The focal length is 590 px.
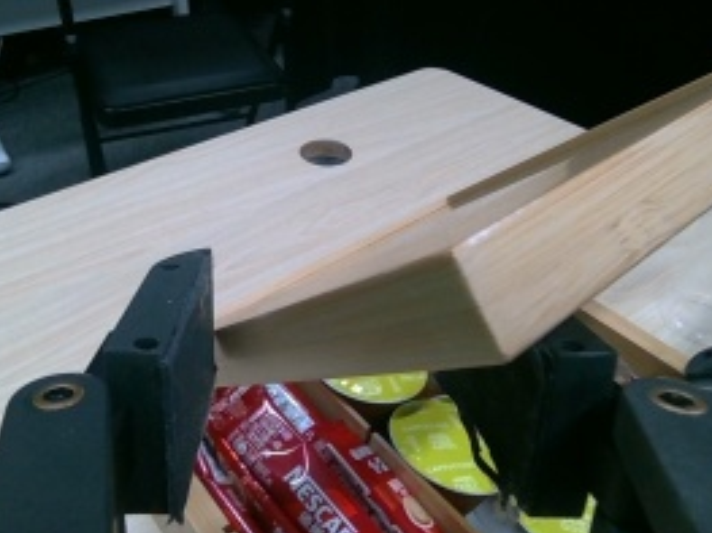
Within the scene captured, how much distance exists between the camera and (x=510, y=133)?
618mm

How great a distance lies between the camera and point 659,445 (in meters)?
0.07

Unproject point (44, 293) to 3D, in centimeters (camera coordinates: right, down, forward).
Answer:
(-21.6, 1.9, 38.4)

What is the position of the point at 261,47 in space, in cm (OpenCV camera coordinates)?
(-21.4, -49.1, 130.2)

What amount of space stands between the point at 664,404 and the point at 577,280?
0.058ft

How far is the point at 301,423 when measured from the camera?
0.24 meters

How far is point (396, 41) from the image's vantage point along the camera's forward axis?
1.63m

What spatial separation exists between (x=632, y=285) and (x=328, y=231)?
22.4cm

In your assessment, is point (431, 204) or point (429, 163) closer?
point (431, 204)

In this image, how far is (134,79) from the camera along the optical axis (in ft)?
3.73

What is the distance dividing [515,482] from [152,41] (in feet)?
4.62

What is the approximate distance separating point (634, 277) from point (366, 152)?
252mm

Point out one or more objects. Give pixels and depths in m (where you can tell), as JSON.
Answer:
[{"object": "lid", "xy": [553, 234]}, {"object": "sticks", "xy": [307, 488], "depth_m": 0.215}]

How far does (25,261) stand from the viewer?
1.330 ft

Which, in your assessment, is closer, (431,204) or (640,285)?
(640,285)

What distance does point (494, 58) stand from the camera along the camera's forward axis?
4.465 ft

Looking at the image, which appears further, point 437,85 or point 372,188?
point 437,85

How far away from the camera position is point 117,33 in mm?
1314
